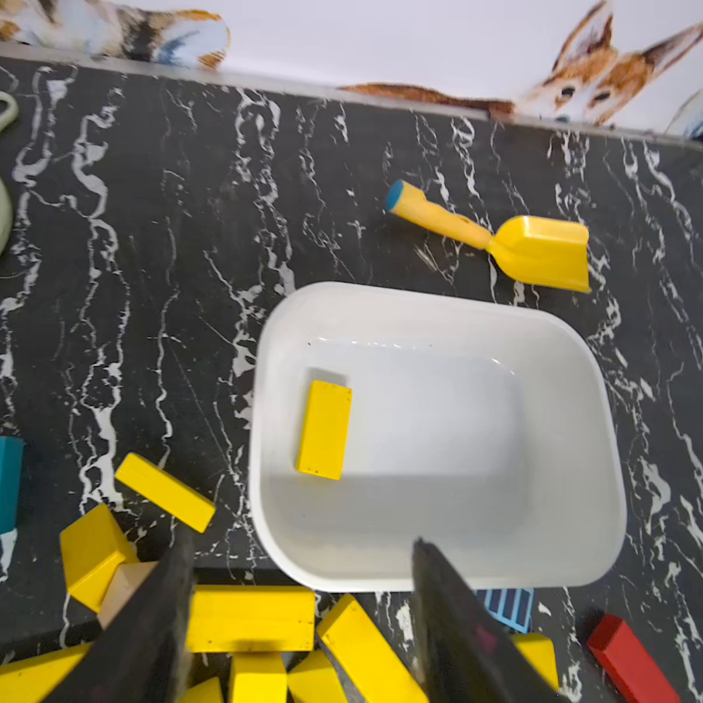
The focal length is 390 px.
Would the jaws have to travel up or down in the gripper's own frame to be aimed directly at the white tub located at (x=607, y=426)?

down

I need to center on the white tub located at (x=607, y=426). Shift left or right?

right

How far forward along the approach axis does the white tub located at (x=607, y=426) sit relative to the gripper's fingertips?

around 14.6cm

